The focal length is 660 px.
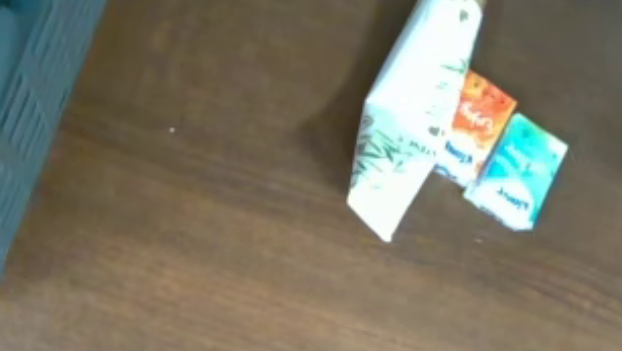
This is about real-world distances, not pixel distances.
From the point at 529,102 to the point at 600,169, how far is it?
8.1cm

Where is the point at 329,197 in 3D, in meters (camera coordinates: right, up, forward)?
(0.013, -0.017, 0.488)

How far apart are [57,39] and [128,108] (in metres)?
0.15

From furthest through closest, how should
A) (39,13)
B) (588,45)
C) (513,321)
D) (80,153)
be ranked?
(588,45) → (513,321) → (80,153) → (39,13)

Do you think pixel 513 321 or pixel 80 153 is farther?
pixel 513 321

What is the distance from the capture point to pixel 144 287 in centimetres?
45.0

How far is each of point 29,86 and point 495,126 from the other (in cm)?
33.2

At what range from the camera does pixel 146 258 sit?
1.488 feet

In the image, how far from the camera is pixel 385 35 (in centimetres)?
52.2

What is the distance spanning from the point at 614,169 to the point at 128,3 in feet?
1.34

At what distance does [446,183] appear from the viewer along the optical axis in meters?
0.51

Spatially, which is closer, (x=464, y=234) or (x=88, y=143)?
(x=88, y=143)

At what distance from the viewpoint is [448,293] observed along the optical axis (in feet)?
1.62

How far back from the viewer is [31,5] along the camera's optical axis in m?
0.23

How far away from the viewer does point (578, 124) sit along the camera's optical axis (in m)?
0.54

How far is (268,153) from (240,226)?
0.189ft

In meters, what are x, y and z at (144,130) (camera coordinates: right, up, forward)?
(-0.118, 0.031, 0.469)

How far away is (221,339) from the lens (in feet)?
1.49

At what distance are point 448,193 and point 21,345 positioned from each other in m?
0.32

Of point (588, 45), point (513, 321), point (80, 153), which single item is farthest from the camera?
point (588, 45)

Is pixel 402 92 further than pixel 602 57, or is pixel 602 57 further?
pixel 602 57

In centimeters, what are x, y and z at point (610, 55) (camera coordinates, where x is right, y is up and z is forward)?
(25.5, 10.2, 56.2)

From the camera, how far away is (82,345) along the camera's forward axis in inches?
17.10
